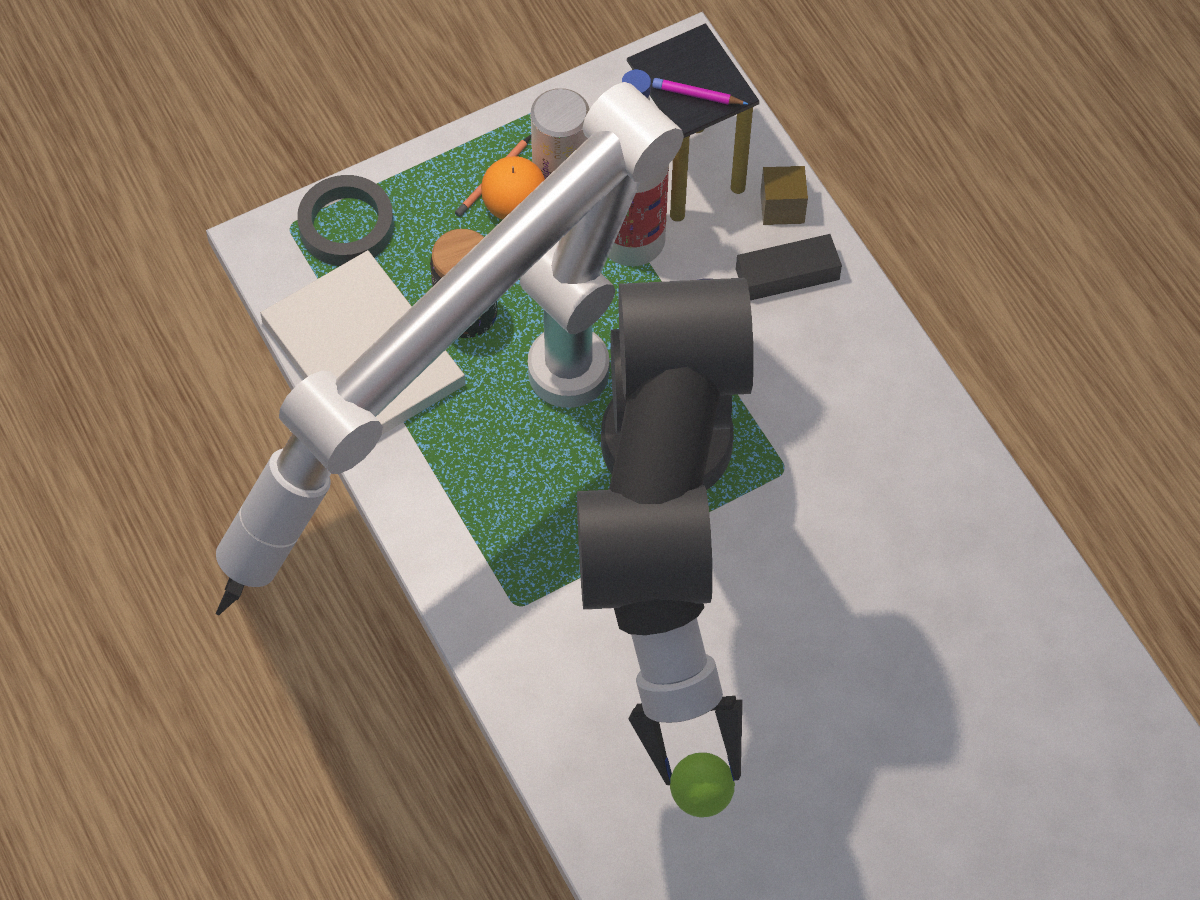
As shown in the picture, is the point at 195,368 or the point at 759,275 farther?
the point at 195,368

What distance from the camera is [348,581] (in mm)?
3640

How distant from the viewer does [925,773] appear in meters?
2.645

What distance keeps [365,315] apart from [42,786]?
3.285 ft

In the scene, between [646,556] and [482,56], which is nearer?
[646,556]

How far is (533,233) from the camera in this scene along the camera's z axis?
8.206 feet

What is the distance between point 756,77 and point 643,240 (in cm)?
123.1

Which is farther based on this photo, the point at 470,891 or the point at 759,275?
the point at 470,891

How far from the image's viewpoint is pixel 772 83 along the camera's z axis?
4.040 meters

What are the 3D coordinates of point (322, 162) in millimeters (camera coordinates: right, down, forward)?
(-425, -441, 3968)

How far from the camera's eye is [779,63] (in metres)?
4.058

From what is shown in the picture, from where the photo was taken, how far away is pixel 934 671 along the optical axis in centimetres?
269.7

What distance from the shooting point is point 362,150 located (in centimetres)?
397.9

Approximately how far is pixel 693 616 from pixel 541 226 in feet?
1.352

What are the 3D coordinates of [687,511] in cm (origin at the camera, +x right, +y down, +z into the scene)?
(8.0, 5.6, 235.4)

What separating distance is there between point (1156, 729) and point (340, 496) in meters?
1.418

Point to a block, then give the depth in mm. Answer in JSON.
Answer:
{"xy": [789, 266], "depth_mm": 2890}

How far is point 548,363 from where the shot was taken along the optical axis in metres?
2.812
